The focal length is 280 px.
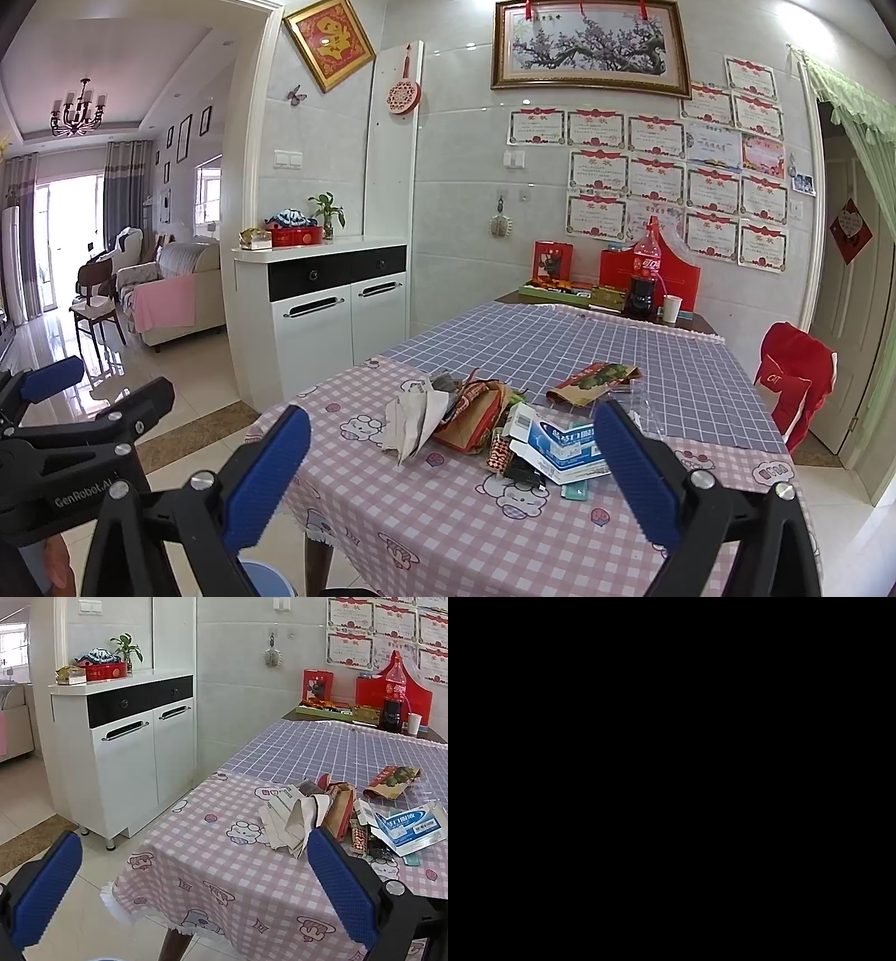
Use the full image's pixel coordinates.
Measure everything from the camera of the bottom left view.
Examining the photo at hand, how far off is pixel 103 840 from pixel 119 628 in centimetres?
127.2

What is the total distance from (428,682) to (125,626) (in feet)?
6.04

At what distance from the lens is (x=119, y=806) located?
1.38m

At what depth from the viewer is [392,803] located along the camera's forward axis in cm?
54.9

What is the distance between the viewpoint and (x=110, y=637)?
4.582ft

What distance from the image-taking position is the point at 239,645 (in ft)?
5.15

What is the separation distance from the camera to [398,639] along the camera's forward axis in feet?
3.87

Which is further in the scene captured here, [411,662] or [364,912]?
[411,662]

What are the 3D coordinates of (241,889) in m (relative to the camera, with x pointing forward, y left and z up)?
(0.354, -0.025, -0.147)

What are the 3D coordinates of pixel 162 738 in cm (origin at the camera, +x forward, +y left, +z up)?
(158.8, 35.0, 23.6)

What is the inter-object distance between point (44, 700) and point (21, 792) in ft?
3.38

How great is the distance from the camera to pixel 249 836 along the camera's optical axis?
17.92 inches

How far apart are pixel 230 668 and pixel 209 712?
333 mm

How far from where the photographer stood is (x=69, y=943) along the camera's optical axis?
840 mm

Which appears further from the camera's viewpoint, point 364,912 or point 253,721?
point 253,721

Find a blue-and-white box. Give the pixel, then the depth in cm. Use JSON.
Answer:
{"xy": [409, 826], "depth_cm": 43.4}

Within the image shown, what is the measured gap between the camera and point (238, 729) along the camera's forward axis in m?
1.79

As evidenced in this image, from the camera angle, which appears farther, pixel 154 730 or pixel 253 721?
pixel 253 721

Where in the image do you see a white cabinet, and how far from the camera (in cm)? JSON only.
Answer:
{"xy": [134, 744], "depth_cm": 136.6}
